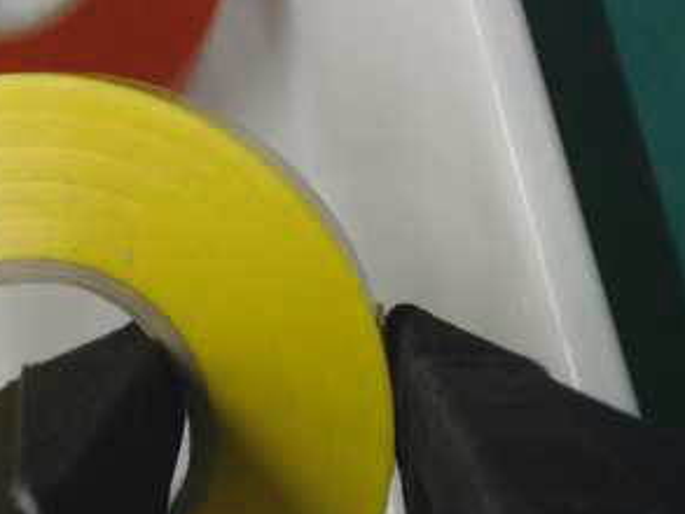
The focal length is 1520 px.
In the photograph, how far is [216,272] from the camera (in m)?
0.134

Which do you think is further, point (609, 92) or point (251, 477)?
point (609, 92)

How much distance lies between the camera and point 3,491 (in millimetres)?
97

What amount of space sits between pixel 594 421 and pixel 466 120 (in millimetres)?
108

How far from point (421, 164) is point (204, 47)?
0.038 m

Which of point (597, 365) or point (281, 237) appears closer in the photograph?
point (281, 237)

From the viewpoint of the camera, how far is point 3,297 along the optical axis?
8.87 inches

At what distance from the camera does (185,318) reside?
0.441 ft

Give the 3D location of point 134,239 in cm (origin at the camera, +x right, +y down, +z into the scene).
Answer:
(-1.8, -0.2, 13.3)

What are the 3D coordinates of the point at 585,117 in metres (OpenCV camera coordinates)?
(0.042, -0.024, 0.265)

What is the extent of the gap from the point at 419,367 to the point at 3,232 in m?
0.038

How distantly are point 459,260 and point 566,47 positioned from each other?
0.065 m

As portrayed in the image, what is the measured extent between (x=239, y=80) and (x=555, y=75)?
0.186ft

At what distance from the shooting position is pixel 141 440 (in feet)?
0.426

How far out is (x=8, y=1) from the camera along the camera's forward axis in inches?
9.40

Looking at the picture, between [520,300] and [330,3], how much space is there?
0.066 m

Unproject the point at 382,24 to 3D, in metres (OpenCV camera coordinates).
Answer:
(0.006, -0.036, 0.234)

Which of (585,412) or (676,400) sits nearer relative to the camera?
(585,412)

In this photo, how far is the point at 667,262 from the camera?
0.258 meters

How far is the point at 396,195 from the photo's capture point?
0.233 metres

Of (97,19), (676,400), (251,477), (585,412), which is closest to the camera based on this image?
(585,412)

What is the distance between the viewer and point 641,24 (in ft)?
0.892

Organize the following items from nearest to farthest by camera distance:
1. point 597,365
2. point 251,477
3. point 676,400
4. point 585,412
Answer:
point 585,412, point 251,477, point 597,365, point 676,400
